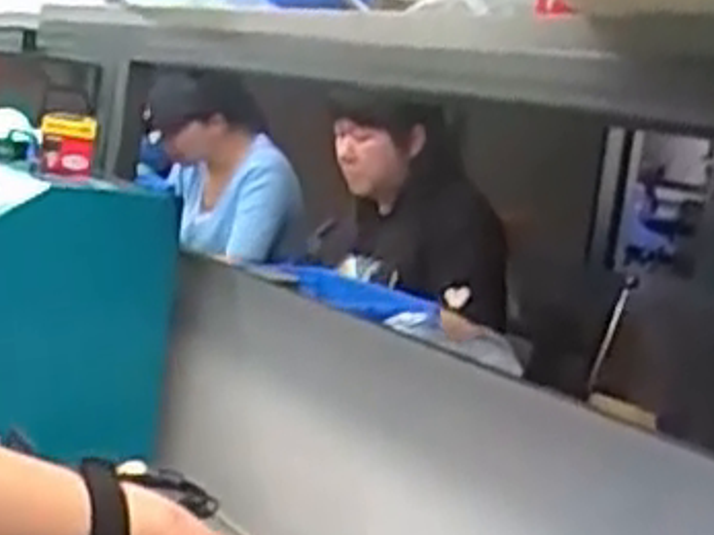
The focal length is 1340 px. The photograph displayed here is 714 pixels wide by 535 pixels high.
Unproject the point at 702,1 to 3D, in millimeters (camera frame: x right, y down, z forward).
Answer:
(155, -120, 606)

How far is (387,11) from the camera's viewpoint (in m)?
0.892

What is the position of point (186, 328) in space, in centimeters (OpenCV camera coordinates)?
(-16.4, 5.8, 127.9)

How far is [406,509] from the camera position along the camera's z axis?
96.8cm

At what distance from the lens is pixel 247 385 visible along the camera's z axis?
1178 millimetres

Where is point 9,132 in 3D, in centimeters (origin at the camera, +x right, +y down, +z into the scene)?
(-34.4, -13.3, 131.1)

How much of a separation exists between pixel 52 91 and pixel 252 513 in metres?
0.781

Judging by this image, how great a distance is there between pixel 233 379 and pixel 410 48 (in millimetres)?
468

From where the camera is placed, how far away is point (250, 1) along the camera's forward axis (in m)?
1.051

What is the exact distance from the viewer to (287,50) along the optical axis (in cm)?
91.0

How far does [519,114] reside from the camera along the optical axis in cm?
294.0

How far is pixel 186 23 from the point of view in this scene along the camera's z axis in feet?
3.668

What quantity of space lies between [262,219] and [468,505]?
1958mm

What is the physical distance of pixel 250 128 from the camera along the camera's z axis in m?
2.853

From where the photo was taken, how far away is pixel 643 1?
0.637 m

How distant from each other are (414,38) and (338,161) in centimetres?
167.8
